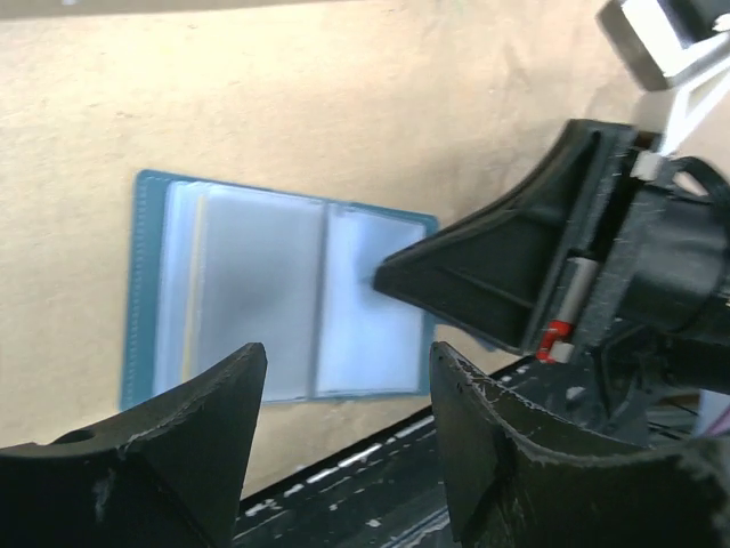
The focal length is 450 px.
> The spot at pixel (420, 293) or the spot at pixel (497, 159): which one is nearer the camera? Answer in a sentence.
Of the two, the spot at pixel (420, 293) and the spot at pixel (497, 159), the one nearest the camera is the spot at pixel (420, 293).
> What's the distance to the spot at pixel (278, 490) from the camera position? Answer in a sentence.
Measured from the camera, the spot at pixel (278, 490) is 223 millimetres away.
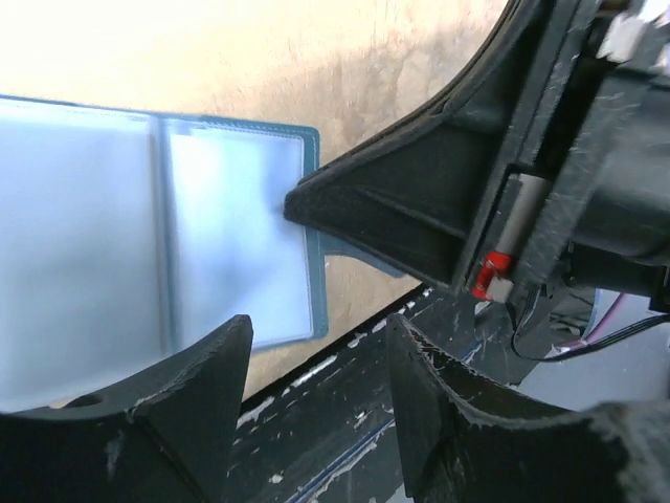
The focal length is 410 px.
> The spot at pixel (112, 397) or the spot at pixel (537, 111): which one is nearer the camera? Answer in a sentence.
Of the two, the spot at pixel (112, 397) and the spot at pixel (537, 111), the one nearest the camera is the spot at pixel (112, 397).
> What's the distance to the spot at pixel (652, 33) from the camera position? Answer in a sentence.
Measured from the camera, the spot at pixel (652, 33) is 91 millimetres away.
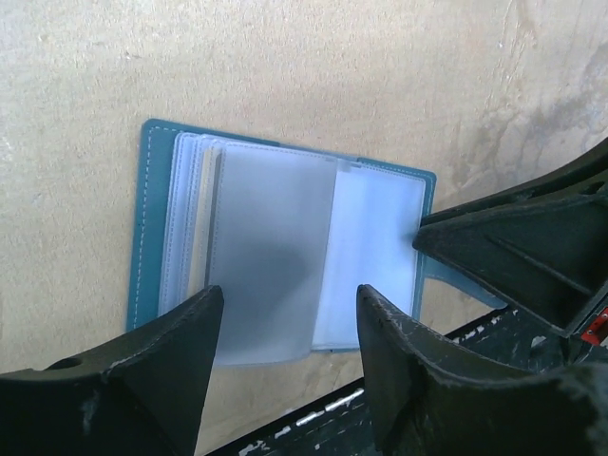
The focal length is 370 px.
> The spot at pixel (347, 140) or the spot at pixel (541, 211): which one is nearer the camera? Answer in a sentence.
Of the two, the spot at pixel (347, 140) and the spot at pixel (541, 211), the one nearest the camera is the spot at pixel (541, 211).
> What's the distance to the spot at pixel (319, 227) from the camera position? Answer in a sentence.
Measured from the camera, the spot at pixel (319, 227) is 181 millimetres away.
